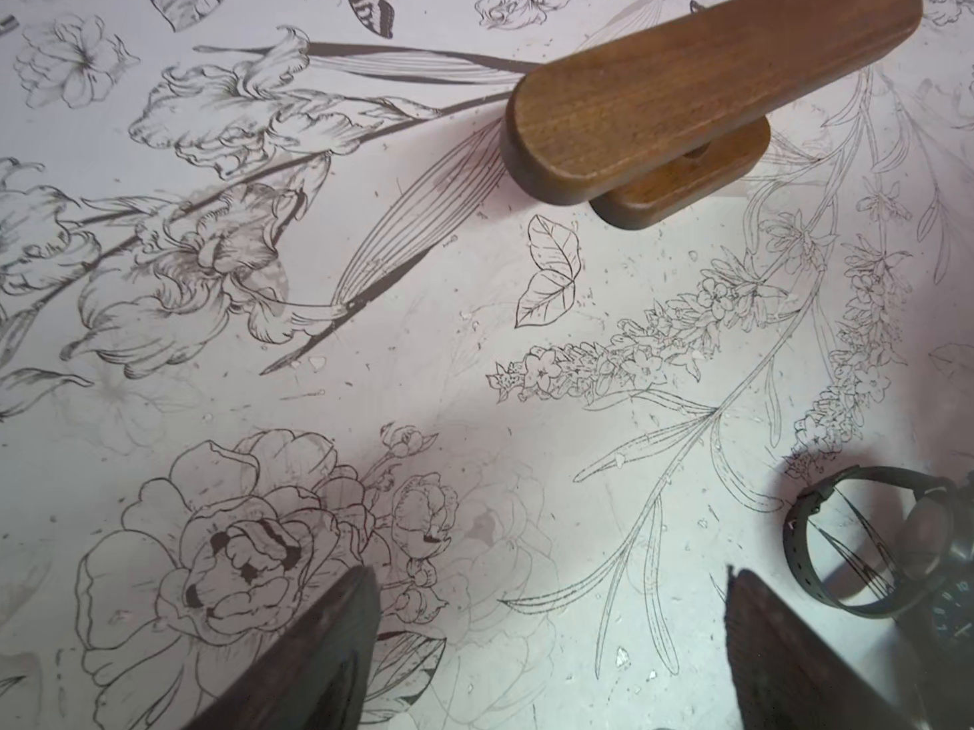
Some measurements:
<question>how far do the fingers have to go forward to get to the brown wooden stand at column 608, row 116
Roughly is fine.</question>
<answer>Roughly 5 inches.</answer>
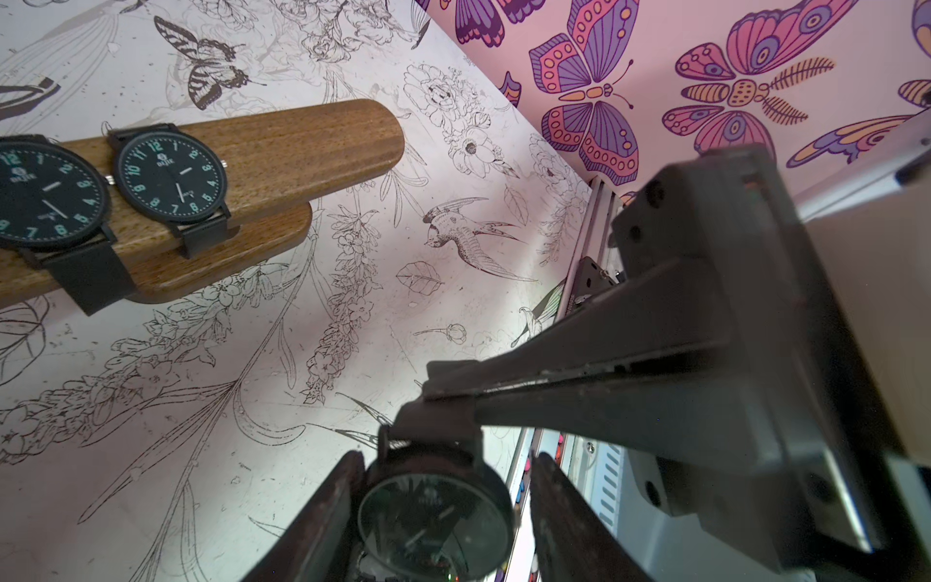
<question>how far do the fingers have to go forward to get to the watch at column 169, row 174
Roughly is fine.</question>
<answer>Roughly 4 inches.</answer>
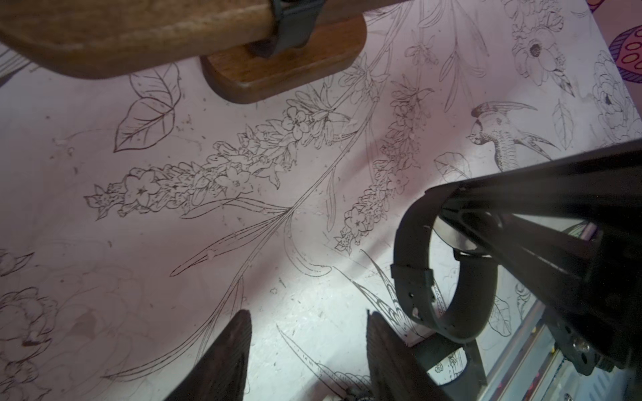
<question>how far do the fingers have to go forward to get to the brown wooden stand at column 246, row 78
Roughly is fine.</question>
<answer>Roughly 4 inches.</answer>
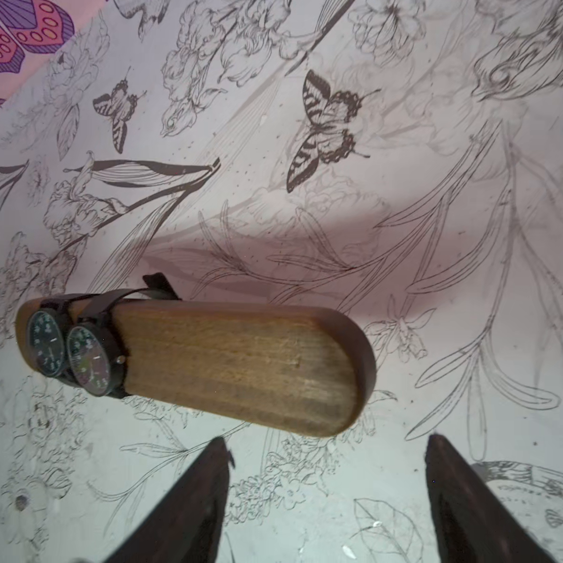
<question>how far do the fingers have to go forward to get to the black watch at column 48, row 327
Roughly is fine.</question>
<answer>Roughly 4 inches.</answer>
